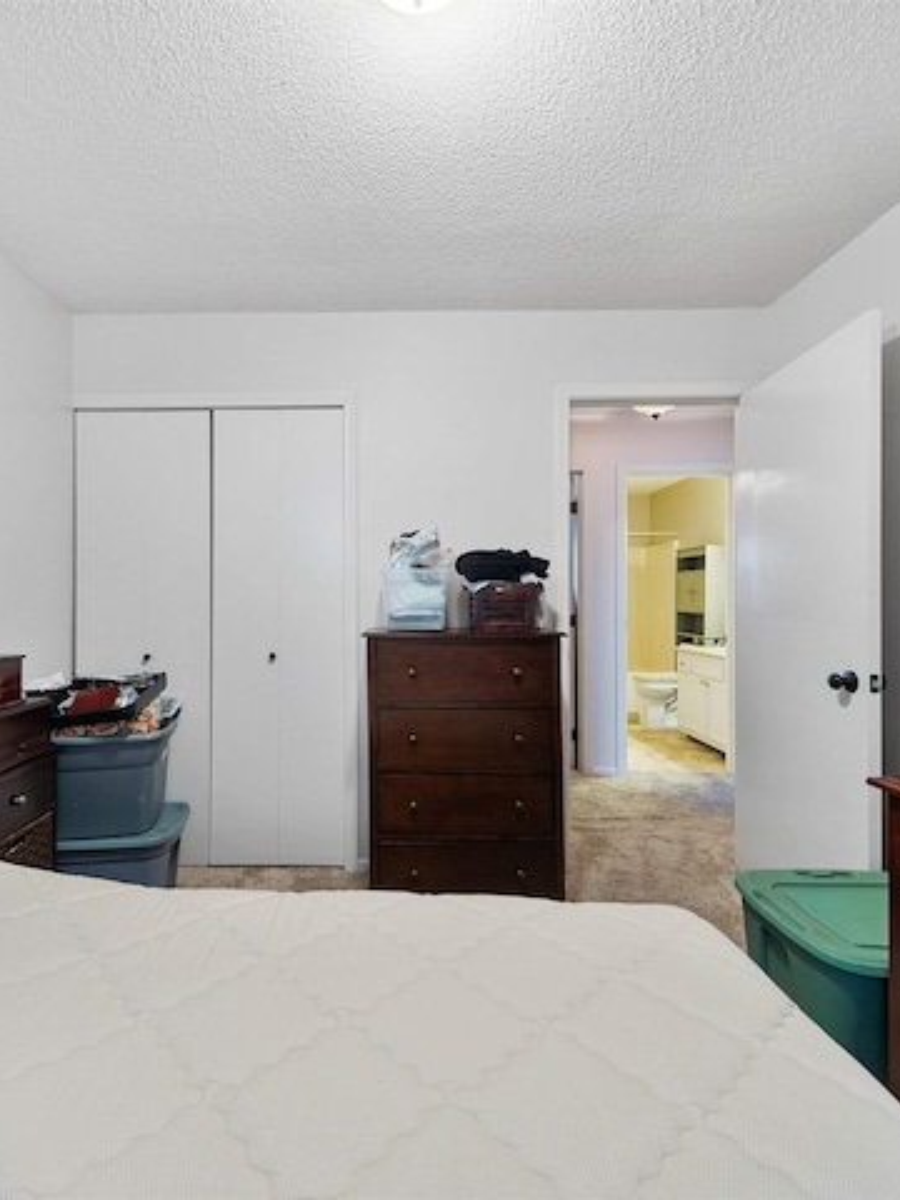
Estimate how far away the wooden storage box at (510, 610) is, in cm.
251.4
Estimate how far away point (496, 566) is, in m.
2.60
